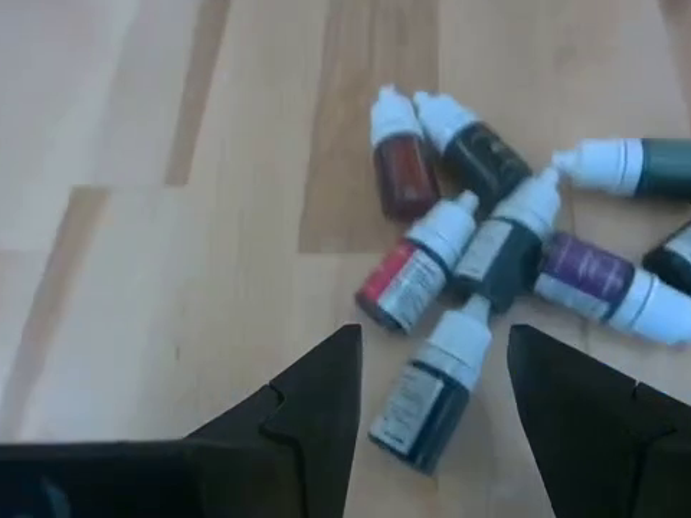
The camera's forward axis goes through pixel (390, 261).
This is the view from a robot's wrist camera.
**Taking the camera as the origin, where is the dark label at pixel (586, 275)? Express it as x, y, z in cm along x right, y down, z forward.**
(5.2, 0.4, 12.4)

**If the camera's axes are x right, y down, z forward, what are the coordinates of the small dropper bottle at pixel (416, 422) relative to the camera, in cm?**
(0.6, 3.9, 11.3)

